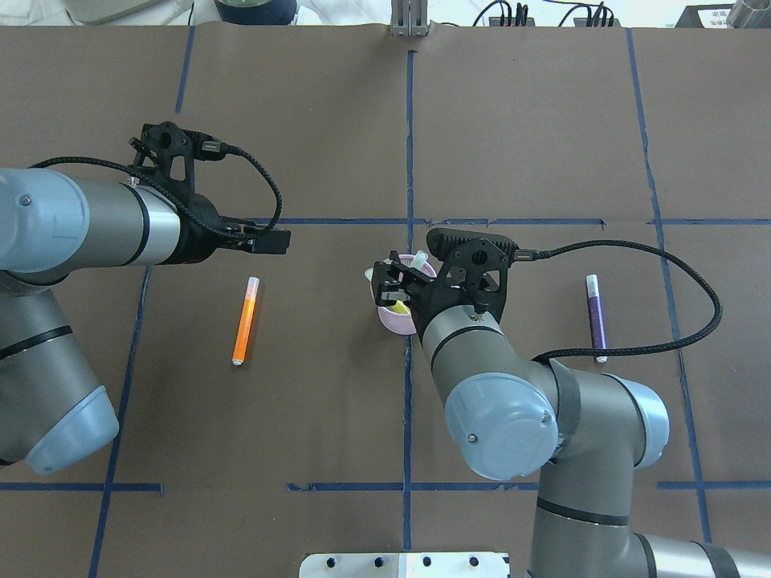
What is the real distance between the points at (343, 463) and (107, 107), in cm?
73.6
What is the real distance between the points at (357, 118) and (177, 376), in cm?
51.1
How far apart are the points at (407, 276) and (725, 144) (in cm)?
66.5
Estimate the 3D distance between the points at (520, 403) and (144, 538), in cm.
59.8
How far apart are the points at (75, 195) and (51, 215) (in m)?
0.029
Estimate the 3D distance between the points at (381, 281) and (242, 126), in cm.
53.0
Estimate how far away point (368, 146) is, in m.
0.945
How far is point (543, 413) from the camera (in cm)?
40.3
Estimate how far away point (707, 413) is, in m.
0.791
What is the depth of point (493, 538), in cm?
73.5
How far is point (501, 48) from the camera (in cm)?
102.4
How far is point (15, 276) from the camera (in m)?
0.442
